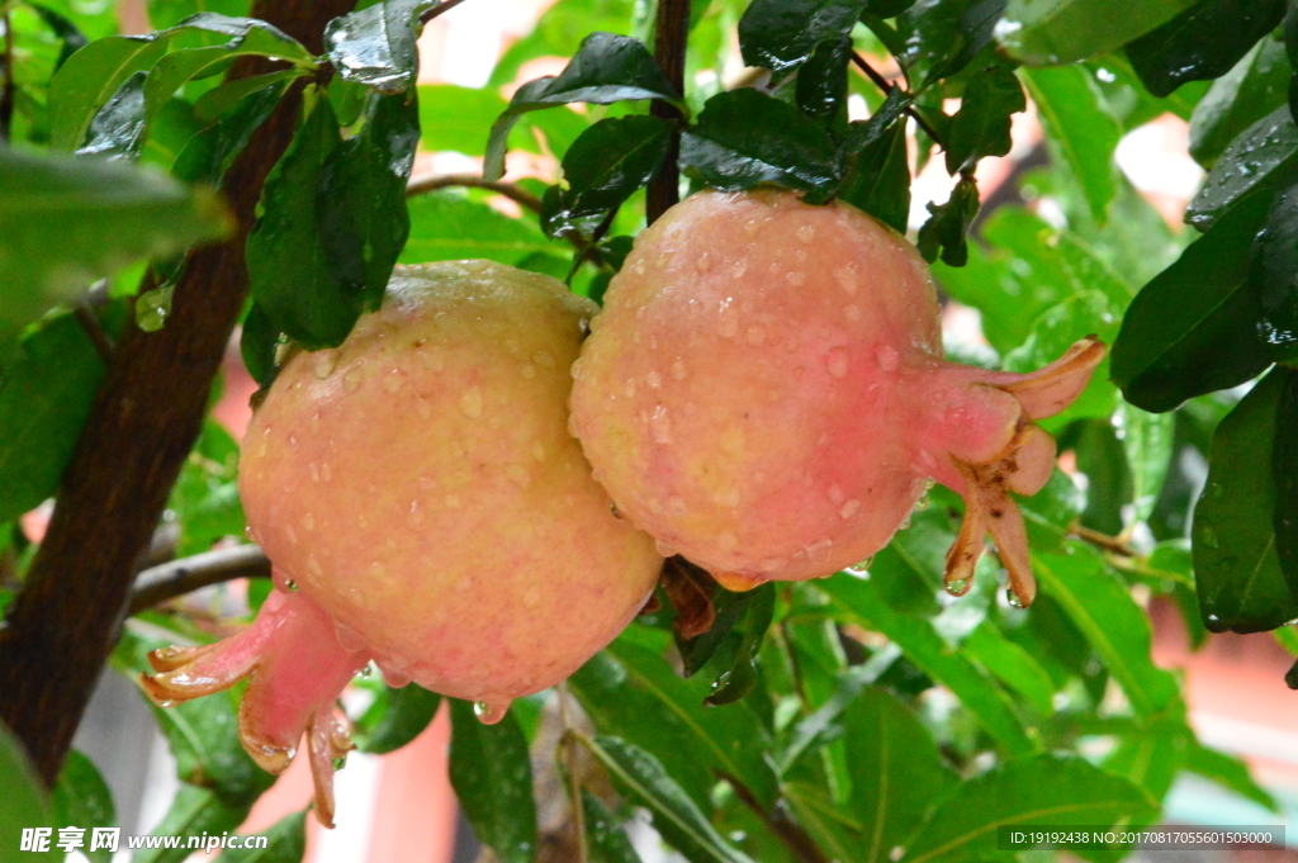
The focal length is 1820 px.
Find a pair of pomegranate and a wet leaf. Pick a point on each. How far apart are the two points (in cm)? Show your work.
Pair of pomegranate: pixel (605, 456), depth ≈ 33.8 cm
Wet leaf: pixel (1195, 321), depth ≈ 37.3 cm
Difference across the image ≈ 12.3 cm
Depth difference = 37.3 - 33.8 = 3.5 cm
Distance = sqrt(difference across the image^2 + depth difference^2) = sqrt(12.3^2 + 3.5^2) = 12.8 cm
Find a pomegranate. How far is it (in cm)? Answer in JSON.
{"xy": [421, 518], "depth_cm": 33.9}
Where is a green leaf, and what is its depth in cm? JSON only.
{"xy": [302, 241], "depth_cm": 34.7}
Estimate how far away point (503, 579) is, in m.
0.34
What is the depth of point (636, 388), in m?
0.33
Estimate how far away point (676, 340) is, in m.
0.33
